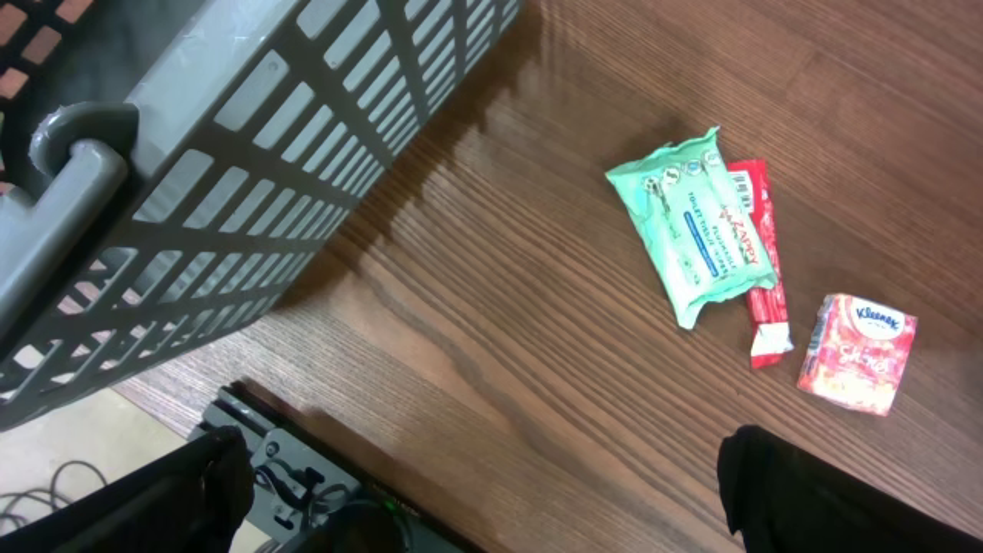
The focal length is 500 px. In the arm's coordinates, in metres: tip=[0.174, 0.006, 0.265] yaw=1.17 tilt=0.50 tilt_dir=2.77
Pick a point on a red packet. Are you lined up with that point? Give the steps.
Red packet: at (748, 171)
Spot straight below the gripper: (496, 337)
Gap right in the image: about 0.187 m
Gap up in the image: about 0.126 m
Image right, in the arm's axes = (cos(yaw), sin(yaw)) = (cos(1.17), sin(1.17)) = (0.390, 0.921)
Image up, in the arm's axes = (-sin(yaw), cos(yaw)) = (-0.921, 0.390)
Move = gap right * image right + gap up * image up = 0.187 * (0.390, 0.921) + 0.126 * (-0.921, 0.390) = (-0.043, 0.221) m
New position = tip + move = (0.174, 0.006) + (-0.043, 0.221) = (0.131, 0.227) m
Length of the move = sqrt((-0.043)^2 + 0.221^2) = 0.225 m
Lined up (within 0.02 m)? 0.225 >= 0.02, so no
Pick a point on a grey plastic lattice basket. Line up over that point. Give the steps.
Grey plastic lattice basket: at (175, 228)
Spot straight below the gripper: (496, 337)
Gap right in the image: about -0.102 m
Gap up in the image: about 0.050 m
Image right, in the arm's axes = (cos(yaw), sin(yaw)) = (cos(1.17), sin(1.17)) = (0.390, 0.921)
Image up, in the arm's axes = (-sin(yaw), cos(yaw)) = (-0.921, 0.390)
Move = gap right * image right + gap up * image up = -0.102 * (0.390, 0.921) + 0.050 * (-0.921, 0.390) = (-0.086, -0.074) m
New position = tip + move = (0.174, 0.006) + (-0.086, -0.074) = (0.088, -0.068) m
Length of the move = sqrt((-0.086)^2 + (-0.074)^2) = 0.113 m
Lined up before the move (within 0.02 m)? 0.113 >= 0.02, so no
